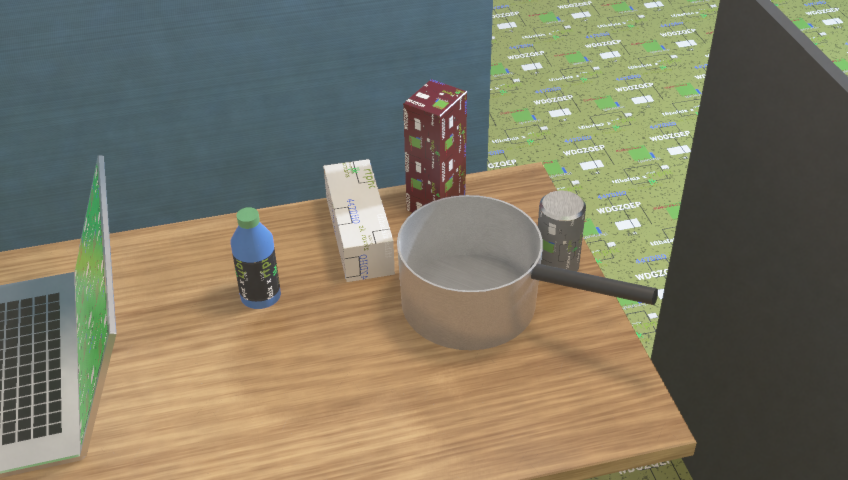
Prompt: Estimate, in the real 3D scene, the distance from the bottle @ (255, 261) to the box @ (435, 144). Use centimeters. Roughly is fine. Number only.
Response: 32

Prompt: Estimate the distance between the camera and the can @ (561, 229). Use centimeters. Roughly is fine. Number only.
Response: 148

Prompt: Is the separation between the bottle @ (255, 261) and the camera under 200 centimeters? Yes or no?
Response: yes

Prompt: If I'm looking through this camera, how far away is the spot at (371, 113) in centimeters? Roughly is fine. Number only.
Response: 202

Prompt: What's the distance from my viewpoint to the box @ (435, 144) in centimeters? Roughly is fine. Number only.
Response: 155

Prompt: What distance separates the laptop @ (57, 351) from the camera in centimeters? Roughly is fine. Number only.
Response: 144

